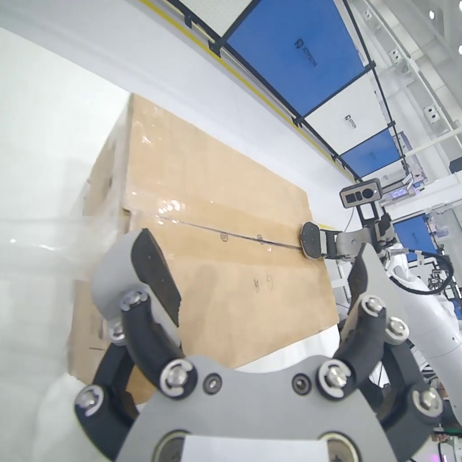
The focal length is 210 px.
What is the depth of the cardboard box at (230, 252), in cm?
21.1
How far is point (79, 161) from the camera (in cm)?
27.5
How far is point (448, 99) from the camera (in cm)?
543.0
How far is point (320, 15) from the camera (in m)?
1.80
